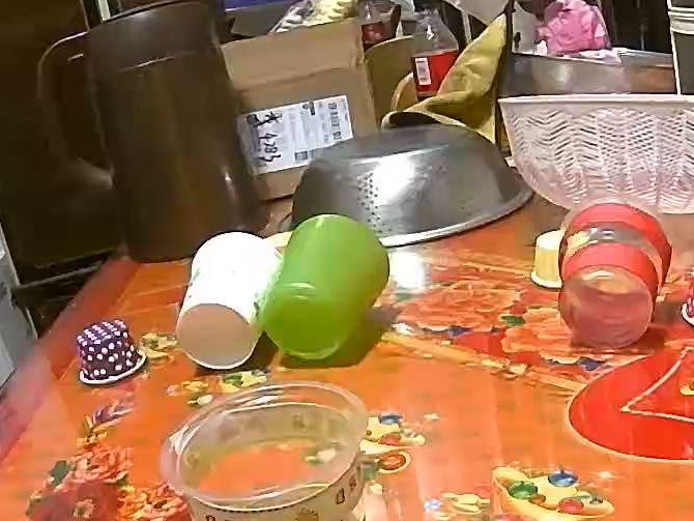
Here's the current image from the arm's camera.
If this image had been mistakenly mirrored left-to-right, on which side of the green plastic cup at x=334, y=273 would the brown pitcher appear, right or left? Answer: Right
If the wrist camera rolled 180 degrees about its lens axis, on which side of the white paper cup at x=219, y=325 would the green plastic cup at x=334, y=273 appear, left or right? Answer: Left
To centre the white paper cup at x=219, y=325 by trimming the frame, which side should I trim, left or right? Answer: Right
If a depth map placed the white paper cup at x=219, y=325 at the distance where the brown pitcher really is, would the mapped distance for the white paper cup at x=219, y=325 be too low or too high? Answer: Too high
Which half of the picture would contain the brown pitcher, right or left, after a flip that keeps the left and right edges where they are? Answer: Left
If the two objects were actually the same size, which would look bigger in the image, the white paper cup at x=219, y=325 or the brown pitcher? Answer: The white paper cup
